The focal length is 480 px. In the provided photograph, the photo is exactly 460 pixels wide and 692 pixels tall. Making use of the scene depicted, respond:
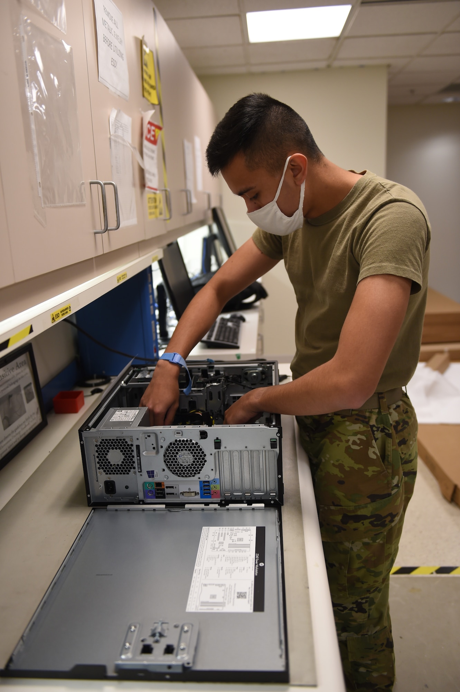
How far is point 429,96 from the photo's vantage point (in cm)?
513

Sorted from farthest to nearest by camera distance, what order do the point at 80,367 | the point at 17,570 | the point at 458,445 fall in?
the point at 458,445 → the point at 80,367 → the point at 17,570

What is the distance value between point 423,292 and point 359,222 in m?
0.22

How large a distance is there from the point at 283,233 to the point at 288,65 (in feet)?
10.9

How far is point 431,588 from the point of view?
6.43ft

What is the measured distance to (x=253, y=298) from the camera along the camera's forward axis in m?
2.98

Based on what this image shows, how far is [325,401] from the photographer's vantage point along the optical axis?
0.95 m

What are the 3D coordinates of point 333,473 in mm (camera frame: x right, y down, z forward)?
(246, 301, 1143)

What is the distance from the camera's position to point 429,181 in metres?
5.73

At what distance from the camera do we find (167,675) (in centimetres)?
65

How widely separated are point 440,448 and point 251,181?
89.0 inches

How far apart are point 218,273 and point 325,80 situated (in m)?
3.33

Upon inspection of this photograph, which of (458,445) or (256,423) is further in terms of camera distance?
(458,445)

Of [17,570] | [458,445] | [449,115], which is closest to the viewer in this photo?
[17,570]

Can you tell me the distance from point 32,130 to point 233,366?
713 millimetres

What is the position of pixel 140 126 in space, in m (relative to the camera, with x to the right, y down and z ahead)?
(-0.27, -0.65, 1.43)

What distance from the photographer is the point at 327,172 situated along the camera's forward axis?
1099 millimetres

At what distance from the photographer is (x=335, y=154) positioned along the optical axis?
4137mm

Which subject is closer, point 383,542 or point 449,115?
point 383,542

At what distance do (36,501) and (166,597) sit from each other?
1.41 ft

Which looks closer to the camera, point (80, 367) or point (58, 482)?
point (58, 482)

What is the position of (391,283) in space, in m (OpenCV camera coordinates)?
(0.30, -0.11, 0.89)

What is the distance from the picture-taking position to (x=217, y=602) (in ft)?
2.49
